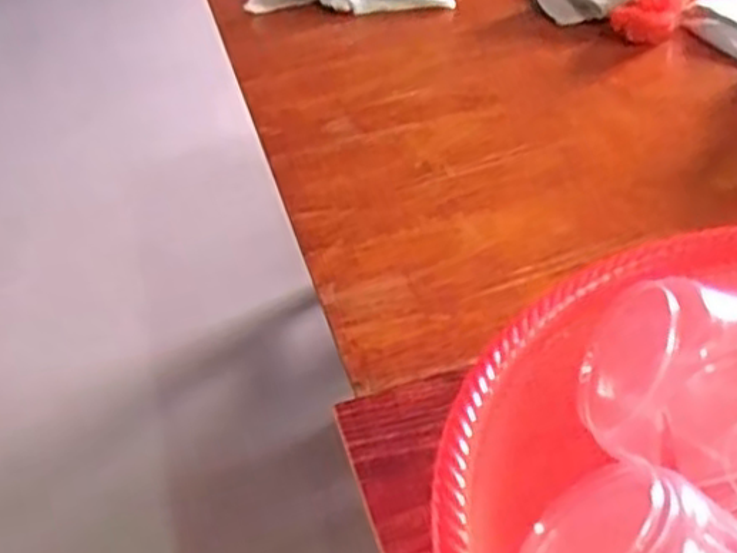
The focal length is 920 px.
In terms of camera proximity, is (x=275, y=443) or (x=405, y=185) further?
(x=275, y=443)

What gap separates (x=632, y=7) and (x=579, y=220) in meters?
0.353

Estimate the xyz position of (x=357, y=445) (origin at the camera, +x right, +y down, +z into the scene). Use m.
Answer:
(-0.006, 0.101, 0.555)

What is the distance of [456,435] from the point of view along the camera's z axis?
39.3cm

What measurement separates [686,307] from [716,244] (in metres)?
0.056

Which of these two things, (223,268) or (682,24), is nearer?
(682,24)

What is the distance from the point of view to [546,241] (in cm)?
69.5

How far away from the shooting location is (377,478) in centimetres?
53.8

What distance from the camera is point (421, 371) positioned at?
23.63 inches

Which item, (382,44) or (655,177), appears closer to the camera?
(655,177)

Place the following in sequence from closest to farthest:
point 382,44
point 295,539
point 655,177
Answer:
point 655,177, point 382,44, point 295,539

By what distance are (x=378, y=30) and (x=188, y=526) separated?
0.654m

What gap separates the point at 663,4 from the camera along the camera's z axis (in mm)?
936

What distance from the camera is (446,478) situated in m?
0.378

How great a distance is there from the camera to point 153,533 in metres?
1.187

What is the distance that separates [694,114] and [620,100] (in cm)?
7.7

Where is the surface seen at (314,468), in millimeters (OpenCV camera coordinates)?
(-69, 249, 1206)

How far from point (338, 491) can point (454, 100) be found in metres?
0.532

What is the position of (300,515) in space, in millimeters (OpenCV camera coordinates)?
(-84, 298, 1162)

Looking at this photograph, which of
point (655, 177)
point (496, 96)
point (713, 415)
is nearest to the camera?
point (713, 415)

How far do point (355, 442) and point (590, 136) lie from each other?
41.6 centimetres

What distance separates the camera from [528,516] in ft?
1.360

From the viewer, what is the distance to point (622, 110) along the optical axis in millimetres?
863
